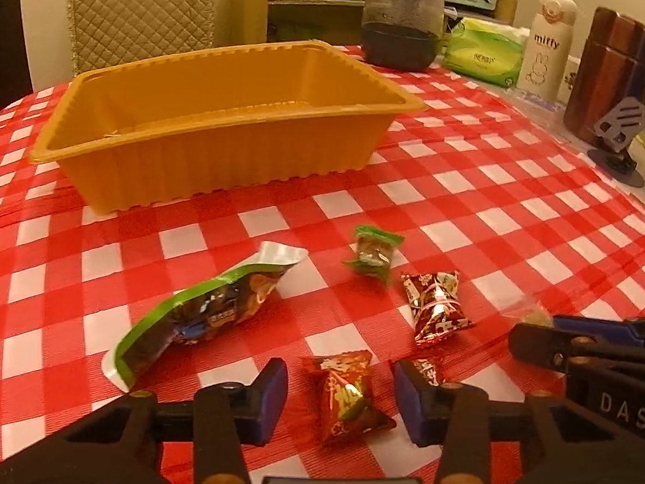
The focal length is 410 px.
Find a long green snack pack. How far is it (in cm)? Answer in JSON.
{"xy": [201, 313], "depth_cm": 17.9}
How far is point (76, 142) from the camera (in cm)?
26.2
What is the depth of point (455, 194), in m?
0.324
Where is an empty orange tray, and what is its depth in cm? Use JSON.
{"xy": [222, 163], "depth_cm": 26.8}
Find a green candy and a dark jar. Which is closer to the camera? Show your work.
Green candy: at (373, 253), depth ≈ 23.7 cm
Dark jar: at (403, 21), depth ≈ 52.6 cm
Depths: 23.7 < 52.6
Closer: green candy
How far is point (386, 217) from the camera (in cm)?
29.1
